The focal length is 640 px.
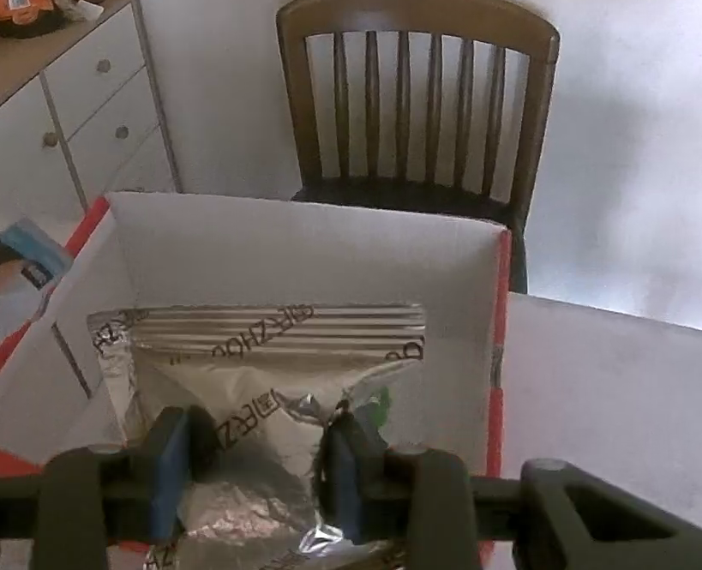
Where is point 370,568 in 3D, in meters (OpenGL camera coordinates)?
(0.006, -0.062, -0.131)

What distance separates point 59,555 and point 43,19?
3.460ft

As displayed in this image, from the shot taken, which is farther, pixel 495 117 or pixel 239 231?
pixel 495 117

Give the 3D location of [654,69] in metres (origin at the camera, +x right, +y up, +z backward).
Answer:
(0.522, 0.352, -0.945)

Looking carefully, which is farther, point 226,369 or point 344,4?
point 344,4

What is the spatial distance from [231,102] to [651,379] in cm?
97.6

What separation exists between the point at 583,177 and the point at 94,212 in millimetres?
954

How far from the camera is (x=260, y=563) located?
0.420 feet

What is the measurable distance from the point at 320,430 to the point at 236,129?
3.831ft

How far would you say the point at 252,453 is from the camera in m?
0.134

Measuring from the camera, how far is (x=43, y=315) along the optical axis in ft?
1.180

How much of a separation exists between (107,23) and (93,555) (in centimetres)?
109.1

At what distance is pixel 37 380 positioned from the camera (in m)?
0.361

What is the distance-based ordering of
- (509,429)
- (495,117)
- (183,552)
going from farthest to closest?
(495,117) > (509,429) > (183,552)

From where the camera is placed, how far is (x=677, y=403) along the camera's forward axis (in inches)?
16.31

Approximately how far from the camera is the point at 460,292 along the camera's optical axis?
424mm

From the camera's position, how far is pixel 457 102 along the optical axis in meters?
1.053

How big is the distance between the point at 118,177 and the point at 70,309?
76.8 centimetres

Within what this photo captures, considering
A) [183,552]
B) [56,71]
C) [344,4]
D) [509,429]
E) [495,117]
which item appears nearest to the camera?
[183,552]

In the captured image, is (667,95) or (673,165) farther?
(673,165)

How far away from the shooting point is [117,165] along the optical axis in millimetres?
1086

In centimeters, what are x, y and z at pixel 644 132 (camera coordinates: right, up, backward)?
(53.0, 26.4, -103.0)

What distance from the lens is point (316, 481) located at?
131 millimetres
